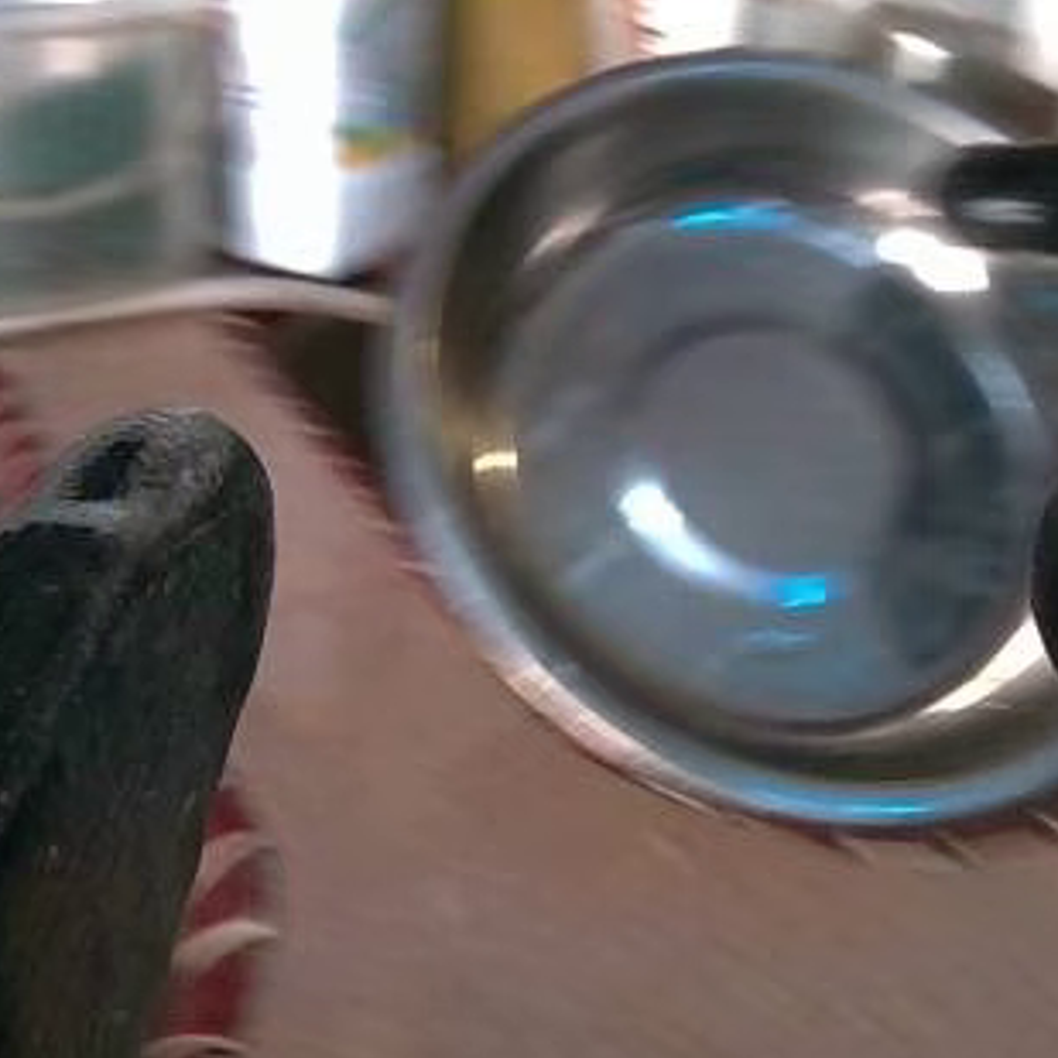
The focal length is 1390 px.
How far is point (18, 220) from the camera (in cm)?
40.5
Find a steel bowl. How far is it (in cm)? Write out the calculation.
Location: (731, 433)
Opposite edges: (652, 781), (911, 89)
Size in the image = √((911 − 652)² + (781 − 89)²) = 739 px
Actual size ≈ 15.7 cm
Depth = focal length × actual size ÷ size in the image = 1390 × 15.7 ÷ 739 = 29.5 cm
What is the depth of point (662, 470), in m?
0.304
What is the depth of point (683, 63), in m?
0.306
